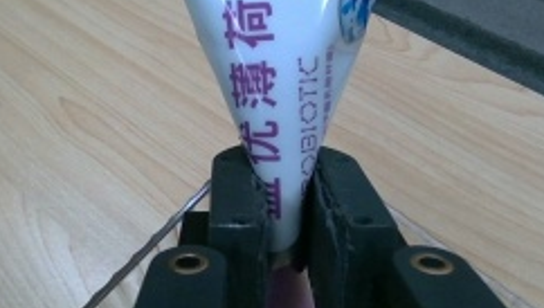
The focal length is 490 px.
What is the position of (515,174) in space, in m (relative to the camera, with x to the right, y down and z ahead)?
(0.130, 0.011, 0.270)

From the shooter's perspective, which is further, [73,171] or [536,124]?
[536,124]

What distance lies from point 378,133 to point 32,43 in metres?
0.218

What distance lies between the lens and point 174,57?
298mm

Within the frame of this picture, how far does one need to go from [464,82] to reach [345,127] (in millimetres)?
85

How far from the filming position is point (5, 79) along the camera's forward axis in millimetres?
278

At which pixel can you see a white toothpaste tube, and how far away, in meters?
(279, 21), 0.076 meters

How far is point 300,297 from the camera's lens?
0.099m

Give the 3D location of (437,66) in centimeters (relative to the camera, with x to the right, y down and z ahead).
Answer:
(10.2, -5.5, 31.2)

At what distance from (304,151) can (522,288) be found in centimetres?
19.3

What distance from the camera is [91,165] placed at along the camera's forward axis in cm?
24.9

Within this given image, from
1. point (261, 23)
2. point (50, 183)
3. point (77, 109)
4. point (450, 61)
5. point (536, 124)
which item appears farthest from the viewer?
point (450, 61)

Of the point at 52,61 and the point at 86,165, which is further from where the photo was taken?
the point at 52,61

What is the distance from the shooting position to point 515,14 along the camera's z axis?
4.198ft

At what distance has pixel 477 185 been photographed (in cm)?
26.4

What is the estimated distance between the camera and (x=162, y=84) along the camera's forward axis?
0.285 m

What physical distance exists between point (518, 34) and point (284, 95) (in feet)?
4.368

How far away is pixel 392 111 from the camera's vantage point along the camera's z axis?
288 mm
